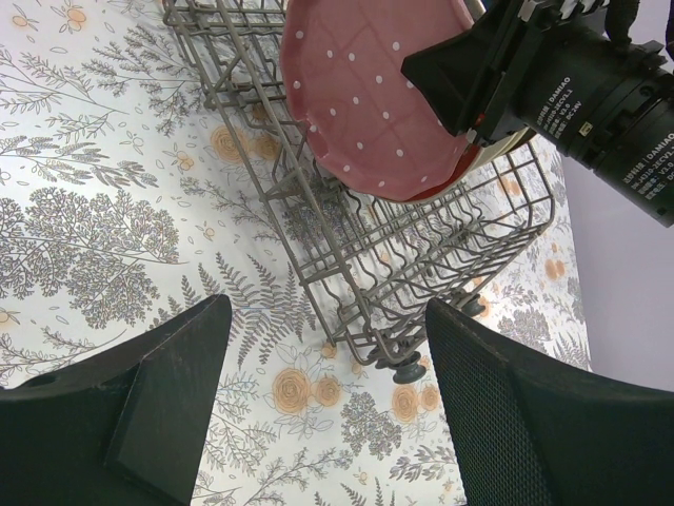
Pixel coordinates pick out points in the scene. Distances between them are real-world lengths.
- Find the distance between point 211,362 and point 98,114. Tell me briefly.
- About 11 inches apart.
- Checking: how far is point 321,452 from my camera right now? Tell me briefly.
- 15 inches.
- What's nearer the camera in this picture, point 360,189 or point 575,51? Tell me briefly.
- Should be point 575,51.
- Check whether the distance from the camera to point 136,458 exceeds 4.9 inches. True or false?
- False.
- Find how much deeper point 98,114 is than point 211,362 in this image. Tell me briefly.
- About 8 inches further away.
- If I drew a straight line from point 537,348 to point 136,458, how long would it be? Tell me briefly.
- 27 inches
